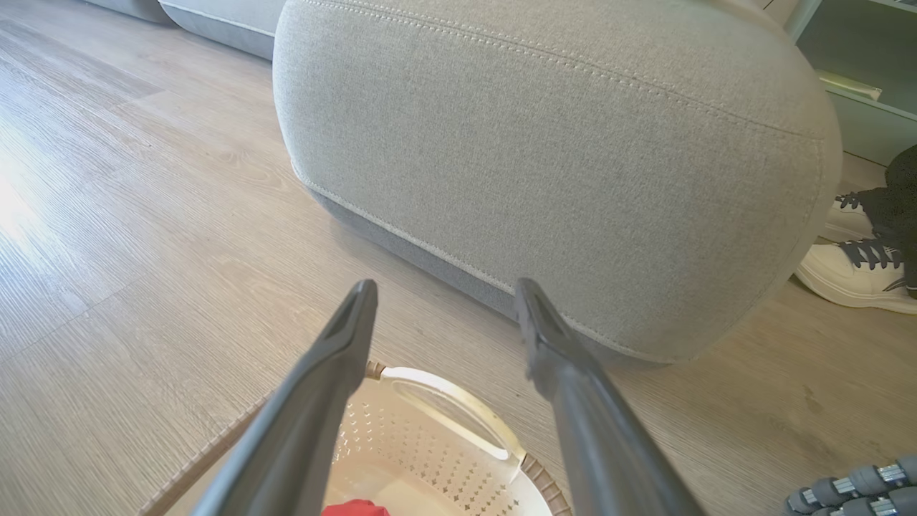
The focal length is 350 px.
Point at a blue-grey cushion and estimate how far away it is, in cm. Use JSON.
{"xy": [584, 142], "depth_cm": 25.6}
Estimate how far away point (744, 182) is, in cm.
22.4
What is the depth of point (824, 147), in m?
0.223
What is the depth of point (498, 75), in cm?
27.0
